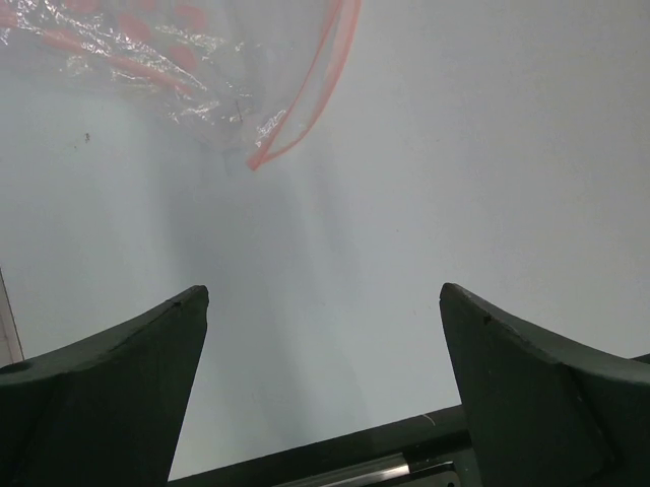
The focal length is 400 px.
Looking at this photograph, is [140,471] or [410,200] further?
[410,200]

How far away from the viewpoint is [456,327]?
0.13m

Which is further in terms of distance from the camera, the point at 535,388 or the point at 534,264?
the point at 534,264

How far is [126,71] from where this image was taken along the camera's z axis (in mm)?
342

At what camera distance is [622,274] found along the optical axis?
1.191 ft

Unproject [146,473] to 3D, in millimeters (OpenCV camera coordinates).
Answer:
(-47, 60, 95)

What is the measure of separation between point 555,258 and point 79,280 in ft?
1.42

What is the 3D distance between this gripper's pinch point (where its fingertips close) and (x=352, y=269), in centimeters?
20.3

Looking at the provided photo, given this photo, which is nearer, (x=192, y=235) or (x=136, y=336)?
(x=136, y=336)

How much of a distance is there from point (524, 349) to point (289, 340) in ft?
0.93

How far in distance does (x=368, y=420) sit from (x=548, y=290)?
20.8 cm

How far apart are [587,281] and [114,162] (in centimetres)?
44.9

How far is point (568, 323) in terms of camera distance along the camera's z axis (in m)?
0.36

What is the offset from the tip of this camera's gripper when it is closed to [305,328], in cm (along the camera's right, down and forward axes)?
(-2.2, 6.4, 20.1)

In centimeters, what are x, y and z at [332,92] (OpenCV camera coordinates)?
(0.1, -13.1, 35.0)

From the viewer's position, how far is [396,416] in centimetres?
35.8

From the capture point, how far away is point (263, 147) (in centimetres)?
34.7

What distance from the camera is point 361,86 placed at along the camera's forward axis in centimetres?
35.1

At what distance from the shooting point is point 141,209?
1.124ft

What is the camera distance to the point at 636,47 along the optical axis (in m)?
0.36

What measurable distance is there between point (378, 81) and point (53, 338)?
373 millimetres

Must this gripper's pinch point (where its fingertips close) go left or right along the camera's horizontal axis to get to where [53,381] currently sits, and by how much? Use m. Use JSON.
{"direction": "left", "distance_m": 0.044}

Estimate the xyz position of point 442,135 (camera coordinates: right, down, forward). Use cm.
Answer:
(10.1, -9.4, 35.3)

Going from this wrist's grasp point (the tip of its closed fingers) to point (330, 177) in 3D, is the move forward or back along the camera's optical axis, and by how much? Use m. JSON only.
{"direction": "forward", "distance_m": 0.200}

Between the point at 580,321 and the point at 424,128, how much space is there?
23.5cm
